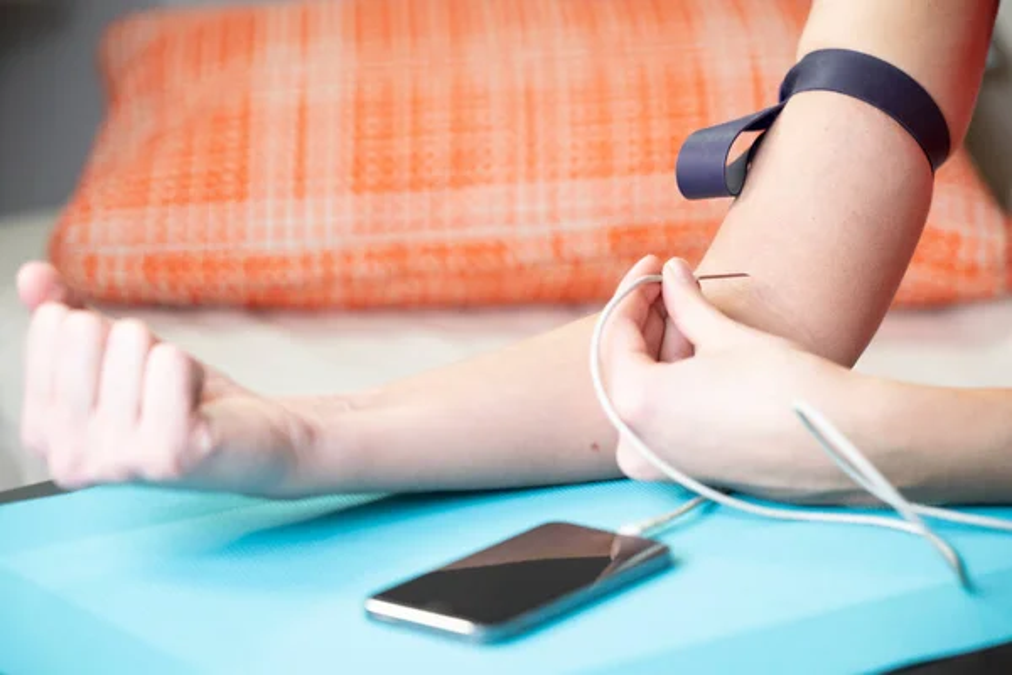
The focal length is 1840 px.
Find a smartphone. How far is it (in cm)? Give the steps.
Pixel: (518, 581)
Opposite edges: (373, 618), (667, 547)
Size in pixels = sqrt((667 - 373)**2 + (618 - 547)**2) = 302 px
Actual size ~ 11.7 cm
Depth = focal length * actual size / size in pixels = 1840 * 11.7 / 302 = 71.3 cm
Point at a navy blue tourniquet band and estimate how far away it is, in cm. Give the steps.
Pixel: (813, 76)
Opposite edges: (678, 161), (921, 86)
Size in pixels = sqrt((921 - 678)**2 + (161 - 86)**2) = 254 px
Actual size ~ 13.3 cm
Depth = focal length * actual size / size in pixels = 1840 * 13.3 / 254 = 96.3 cm
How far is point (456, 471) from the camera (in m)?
0.859
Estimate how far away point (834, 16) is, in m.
0.997
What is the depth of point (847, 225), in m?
0.926
